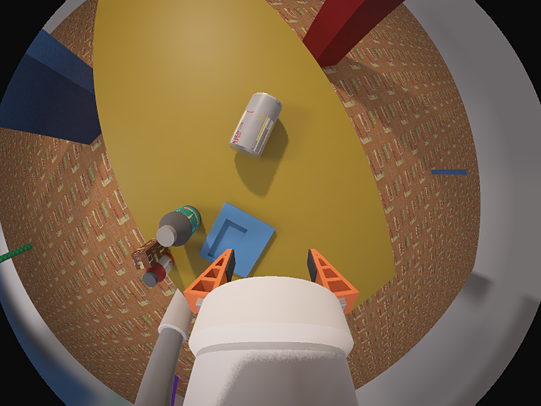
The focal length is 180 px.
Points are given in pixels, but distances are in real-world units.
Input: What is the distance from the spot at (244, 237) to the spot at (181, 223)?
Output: about 14.6 cm
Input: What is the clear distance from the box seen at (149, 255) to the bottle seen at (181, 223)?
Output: about 4.2 cm
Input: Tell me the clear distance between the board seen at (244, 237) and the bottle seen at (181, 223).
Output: about 2.5 cm
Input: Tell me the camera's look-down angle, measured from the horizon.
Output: about 78°
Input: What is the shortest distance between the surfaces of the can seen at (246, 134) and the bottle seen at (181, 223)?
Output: about 14.3 cm
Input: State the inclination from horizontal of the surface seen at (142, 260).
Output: about 0°
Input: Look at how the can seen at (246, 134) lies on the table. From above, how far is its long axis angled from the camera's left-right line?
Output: about 67°
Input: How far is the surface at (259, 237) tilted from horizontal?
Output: about 0°
